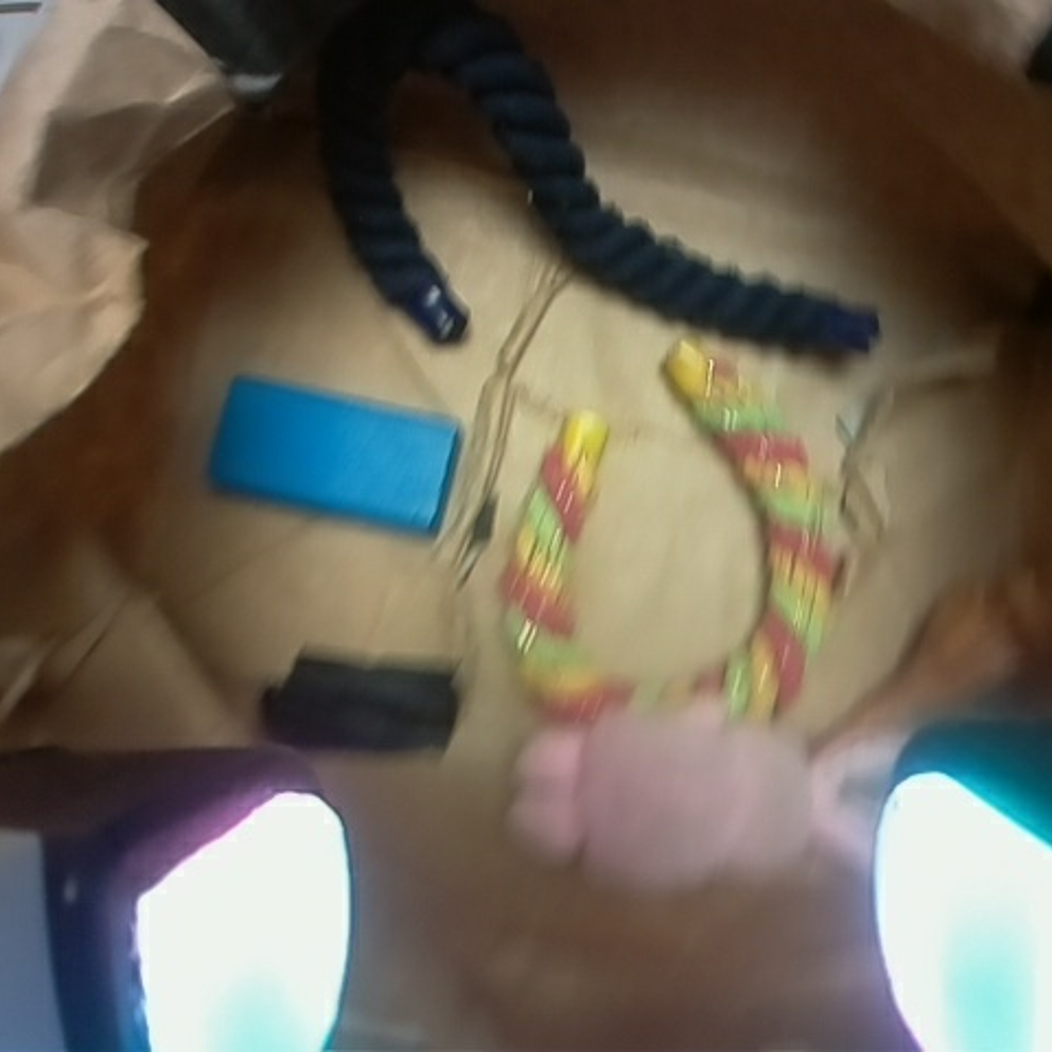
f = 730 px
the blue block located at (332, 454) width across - 3.2 centimetres
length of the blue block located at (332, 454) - 6.3 centimetres
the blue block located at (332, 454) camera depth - 19.1 centimetres
